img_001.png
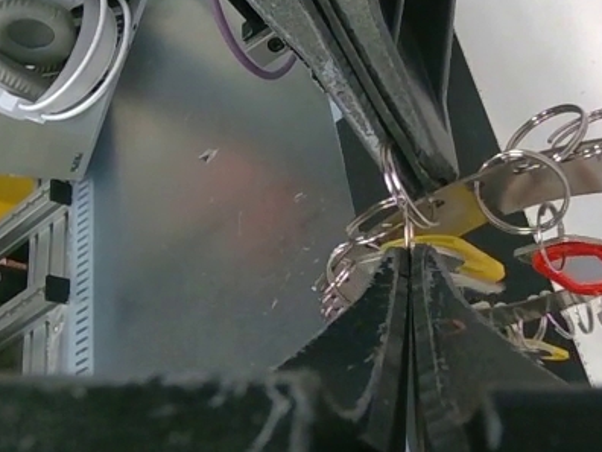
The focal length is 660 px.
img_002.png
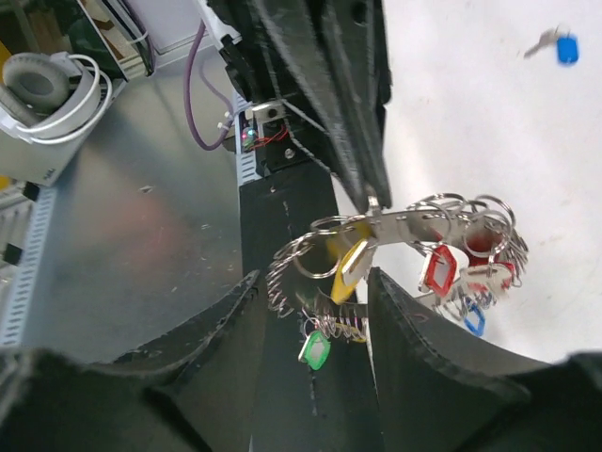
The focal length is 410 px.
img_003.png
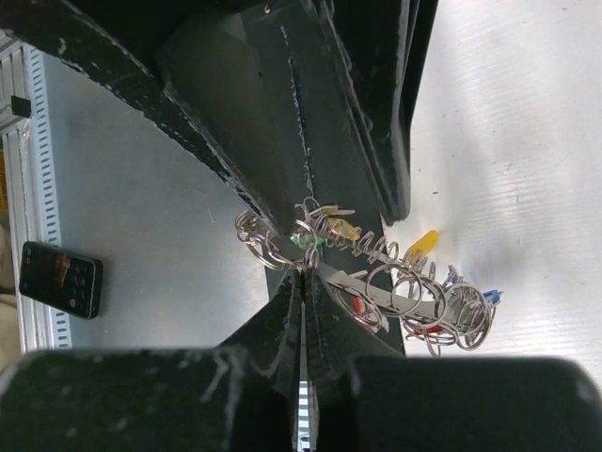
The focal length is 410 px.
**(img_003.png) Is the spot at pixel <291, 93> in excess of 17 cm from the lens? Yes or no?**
yes

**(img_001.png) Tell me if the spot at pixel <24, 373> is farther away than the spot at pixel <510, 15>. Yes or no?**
yes

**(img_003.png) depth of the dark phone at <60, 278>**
55.1 cm

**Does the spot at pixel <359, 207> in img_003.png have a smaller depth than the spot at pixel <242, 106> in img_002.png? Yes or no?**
yes

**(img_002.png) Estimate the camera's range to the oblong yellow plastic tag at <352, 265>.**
17.9 cm

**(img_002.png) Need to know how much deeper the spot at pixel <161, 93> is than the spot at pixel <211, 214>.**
18.7 cm

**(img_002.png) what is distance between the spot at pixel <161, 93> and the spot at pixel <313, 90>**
64.8 cm

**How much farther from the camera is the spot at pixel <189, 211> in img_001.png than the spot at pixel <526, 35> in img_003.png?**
34.9 cm

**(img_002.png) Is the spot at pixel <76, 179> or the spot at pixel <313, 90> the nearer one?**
the spot at pixel <313, 90>

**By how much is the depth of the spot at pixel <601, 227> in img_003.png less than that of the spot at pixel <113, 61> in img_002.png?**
45.8 cm

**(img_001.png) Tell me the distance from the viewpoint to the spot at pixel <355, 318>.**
10.0 cm

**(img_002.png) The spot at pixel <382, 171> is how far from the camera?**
16.9 cm

